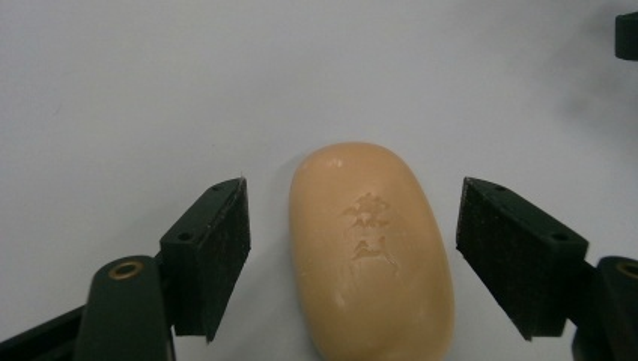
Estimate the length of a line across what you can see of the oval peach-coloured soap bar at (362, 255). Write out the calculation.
Real size ≈ 5.5 cm
Endpoints: (294, 264), (442, 245)
Size in the image = √((442 - 294)² + (264 - 245)²) = 149 px
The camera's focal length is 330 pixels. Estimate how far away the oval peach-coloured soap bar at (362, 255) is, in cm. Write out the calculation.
Depth = focal length × real size / size in the image = 330 × 5.5 / 149 = 12.2 cm
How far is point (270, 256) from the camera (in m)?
0.136
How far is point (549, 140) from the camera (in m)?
0.174
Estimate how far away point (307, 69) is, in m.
0.186
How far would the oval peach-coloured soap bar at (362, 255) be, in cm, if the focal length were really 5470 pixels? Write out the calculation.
Depth = focal length × real size / size in the image = 5470 × 5.5 / 149 = 201.9 cm
